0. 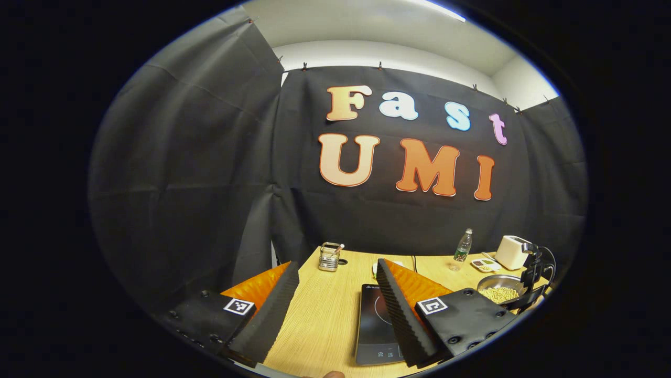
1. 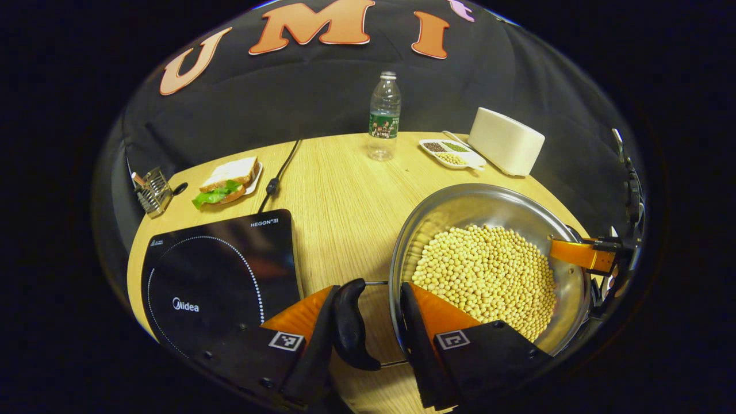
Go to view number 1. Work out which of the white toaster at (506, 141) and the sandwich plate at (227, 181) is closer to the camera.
The sandwich plate
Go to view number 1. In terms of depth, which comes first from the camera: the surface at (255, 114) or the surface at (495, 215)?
The surface at (495, 215)
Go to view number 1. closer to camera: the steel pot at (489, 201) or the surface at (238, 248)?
The surface at (238, 248)
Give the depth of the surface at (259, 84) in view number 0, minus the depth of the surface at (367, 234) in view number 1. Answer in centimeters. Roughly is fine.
44 centimeters
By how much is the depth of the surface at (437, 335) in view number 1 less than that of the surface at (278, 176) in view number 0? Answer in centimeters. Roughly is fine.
90 centimeters
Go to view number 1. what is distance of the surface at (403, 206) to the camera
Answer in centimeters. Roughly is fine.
~30 centimeters
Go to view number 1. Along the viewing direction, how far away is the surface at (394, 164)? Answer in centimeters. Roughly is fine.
~40 centimeters
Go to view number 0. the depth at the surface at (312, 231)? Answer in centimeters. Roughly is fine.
~94 centimeters
